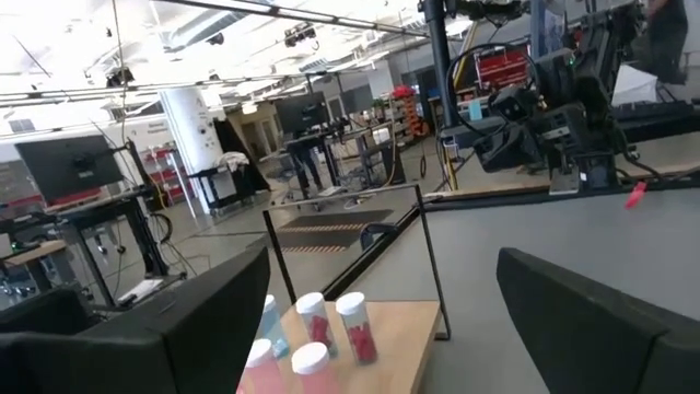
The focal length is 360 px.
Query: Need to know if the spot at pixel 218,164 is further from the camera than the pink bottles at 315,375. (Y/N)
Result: Y
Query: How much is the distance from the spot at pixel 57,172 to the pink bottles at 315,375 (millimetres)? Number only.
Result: 2459
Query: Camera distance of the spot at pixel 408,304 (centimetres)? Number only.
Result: 37.1
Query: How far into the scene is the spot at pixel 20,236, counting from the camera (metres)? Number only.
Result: 2.160
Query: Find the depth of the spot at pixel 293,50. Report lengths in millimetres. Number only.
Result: 4488
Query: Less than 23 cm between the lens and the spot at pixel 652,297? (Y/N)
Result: N
